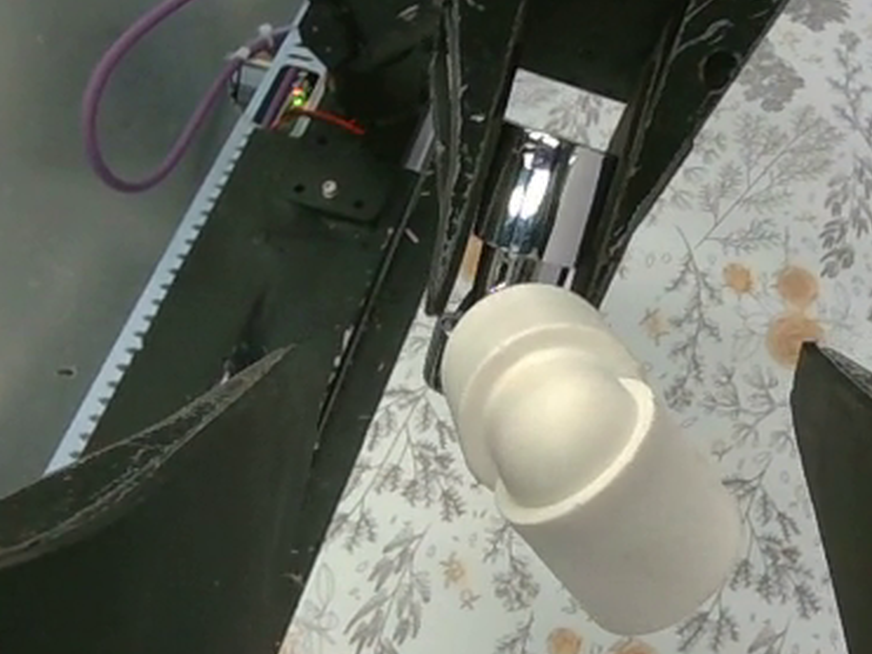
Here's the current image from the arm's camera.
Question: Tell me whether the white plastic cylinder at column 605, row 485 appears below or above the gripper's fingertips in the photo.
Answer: below

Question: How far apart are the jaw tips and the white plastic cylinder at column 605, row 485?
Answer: ~20 millimeters

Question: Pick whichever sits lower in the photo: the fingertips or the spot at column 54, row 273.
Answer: the fingertips

